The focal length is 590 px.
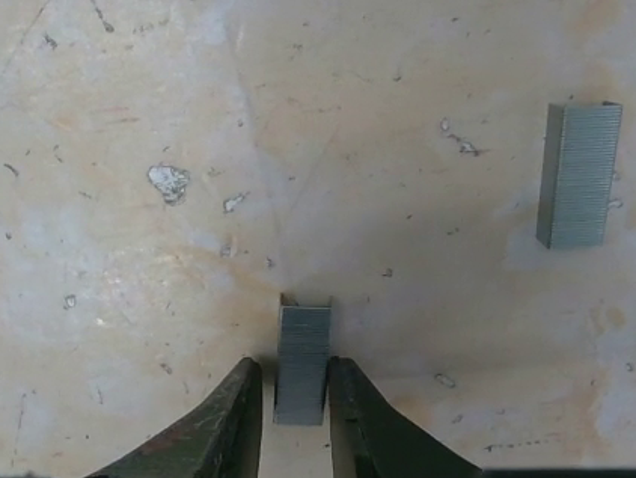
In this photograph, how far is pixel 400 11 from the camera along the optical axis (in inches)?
4.86

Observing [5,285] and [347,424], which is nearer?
[347,424]

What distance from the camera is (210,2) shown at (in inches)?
4.77

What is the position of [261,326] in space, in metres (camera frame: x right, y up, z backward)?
(-0.014, -0.022, -0.145)

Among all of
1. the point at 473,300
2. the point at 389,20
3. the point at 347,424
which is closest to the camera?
the point at 347,424

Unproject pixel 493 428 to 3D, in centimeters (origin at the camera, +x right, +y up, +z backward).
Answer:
(4.8, -5.2, -15.9)

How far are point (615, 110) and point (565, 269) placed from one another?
39 mm

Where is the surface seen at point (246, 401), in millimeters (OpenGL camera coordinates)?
(-14, -32, -112)

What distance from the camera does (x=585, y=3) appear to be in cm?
12.5

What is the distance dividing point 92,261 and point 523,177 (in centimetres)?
10.1

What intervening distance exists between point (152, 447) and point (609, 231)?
0.114 m

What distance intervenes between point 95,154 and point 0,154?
21mm

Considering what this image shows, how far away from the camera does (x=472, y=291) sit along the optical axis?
14.5 centimetres

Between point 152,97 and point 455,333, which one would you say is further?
point 455,333

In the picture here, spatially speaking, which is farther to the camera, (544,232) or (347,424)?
(544,232)

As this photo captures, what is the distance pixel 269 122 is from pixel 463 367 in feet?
0.259

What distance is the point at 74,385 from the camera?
148 mm

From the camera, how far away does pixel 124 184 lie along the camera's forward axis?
132mm

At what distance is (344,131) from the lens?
131 millimetres

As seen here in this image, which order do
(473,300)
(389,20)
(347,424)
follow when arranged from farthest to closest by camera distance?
1. (473,300)
2. (389,20)
3. (347,424)

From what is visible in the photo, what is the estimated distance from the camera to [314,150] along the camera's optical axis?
13.2 cm

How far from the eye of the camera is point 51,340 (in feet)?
0.472

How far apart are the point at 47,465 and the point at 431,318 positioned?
11.2 centimetres
